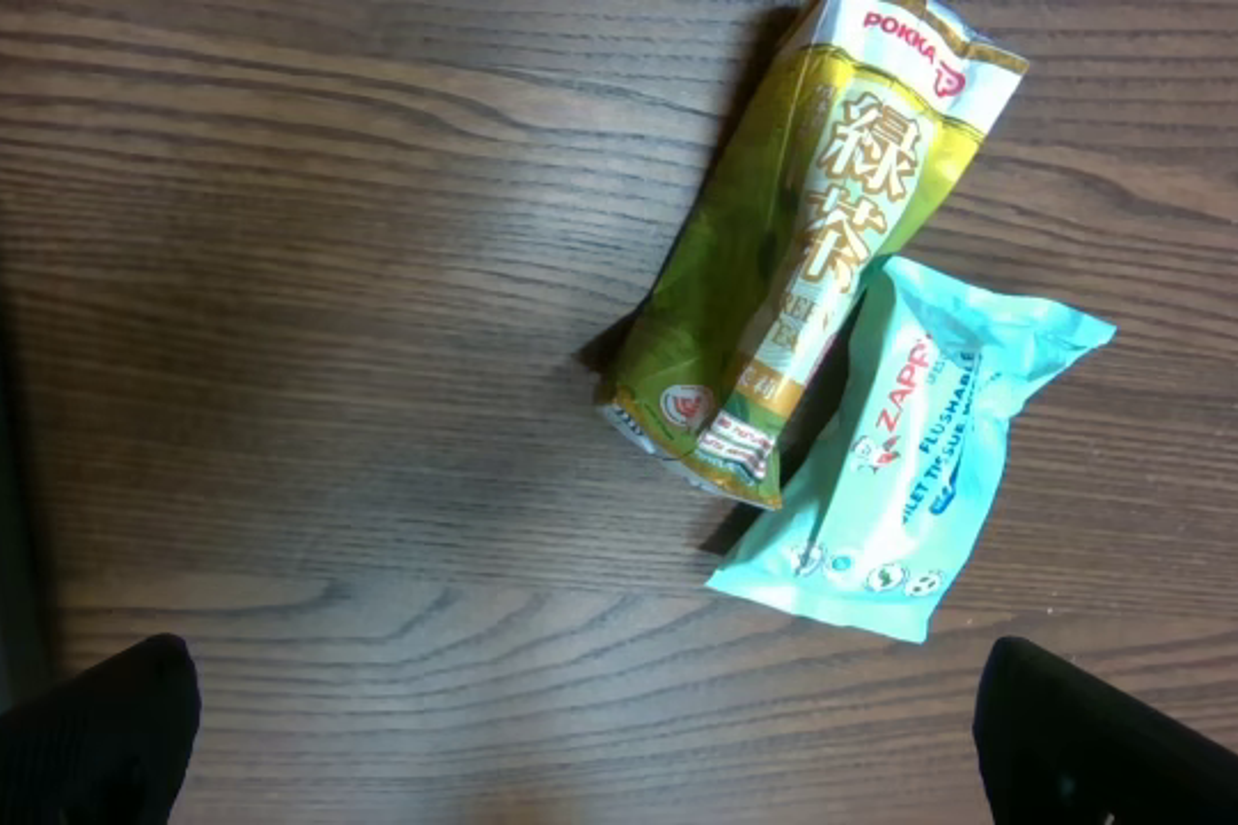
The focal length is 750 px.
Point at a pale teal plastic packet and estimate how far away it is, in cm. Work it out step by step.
Location: (849, 560)
Edges: (824, 620), (997, 294)
Size in the image = √((997 - 824)² + (620 - 294)²) = 369 px
Real size ≈ 11.6 cm
Depth = focal length × real size / size in the image = 750 × 11.6 / 369 = 23.6 cm
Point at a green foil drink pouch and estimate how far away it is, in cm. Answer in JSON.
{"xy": [883, 92], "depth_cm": 17.2}
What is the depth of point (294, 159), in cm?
21.0
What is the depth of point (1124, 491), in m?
0.27
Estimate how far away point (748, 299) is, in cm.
18.8
